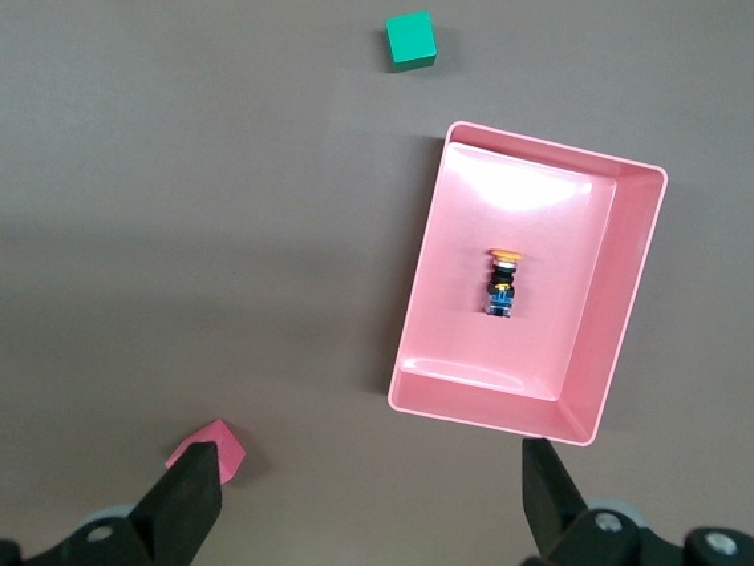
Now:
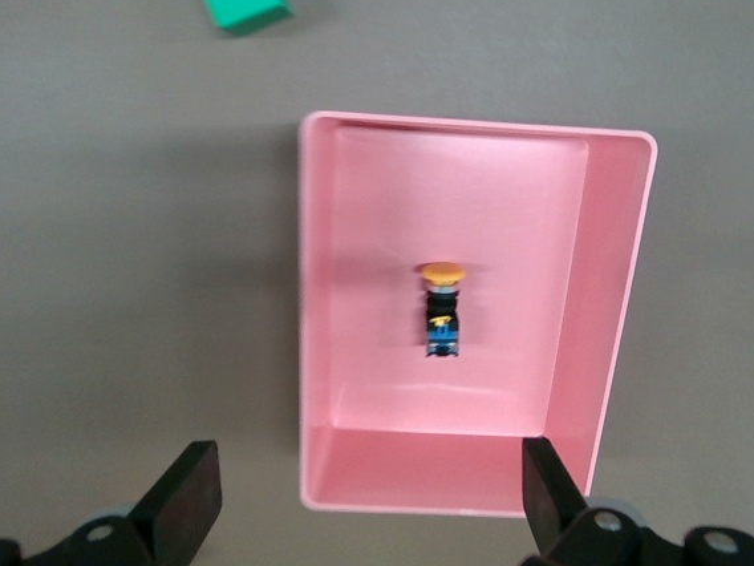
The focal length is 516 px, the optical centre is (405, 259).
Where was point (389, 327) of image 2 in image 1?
[458, 294]
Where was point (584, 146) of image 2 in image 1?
[614, 183]
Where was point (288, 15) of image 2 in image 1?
[432, 64]
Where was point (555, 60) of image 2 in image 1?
[601, 122]
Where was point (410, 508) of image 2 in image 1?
[465, 421]
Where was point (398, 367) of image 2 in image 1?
[459, 327]
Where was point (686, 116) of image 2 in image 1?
[684, 173]
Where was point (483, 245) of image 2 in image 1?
[536, 242]
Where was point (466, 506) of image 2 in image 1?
[506, 427]
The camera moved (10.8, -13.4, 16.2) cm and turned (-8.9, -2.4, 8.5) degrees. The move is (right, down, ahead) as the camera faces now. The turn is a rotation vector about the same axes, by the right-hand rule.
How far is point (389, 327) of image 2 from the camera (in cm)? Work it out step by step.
In image 1: (458, 294)
Lens distortion: small
Corrected for the turn = (458, 294) rotated by (8.9, 2.4, -8.5) degrees = (479, 204)
Shift in y = 204 - 327 = -123 px
Pixels from centre = 204 - 259 = -55 px
Depth = (focal length · move down - pixels from centre · move ahead) / shift = (516 · (-13.4) - (-55) · 16.2) / (-123) = (-6914.4 - (-891)) / (-123) = -6023.4 / (-123) = 49.0 cm
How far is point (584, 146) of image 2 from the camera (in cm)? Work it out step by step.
In image 1: (614, 183)
Lens distortion: small
Corrected for the turn = (614, 183) rotated by (8.9, 2.4, -8.5) degrees = (628, 62)
Shift in y = 62 - 146 = -84 px
Pixels from centre = 62 - 259 = -197 px
Depth = (focal length · move down - pixels from centre · move ahead) / shift = (516 · (-13.4) - (-197) · 16.2) / (-84) = (-6914.4 - (-3191.4)) / (-84) = -3723 / (-84) = 44.3 cm
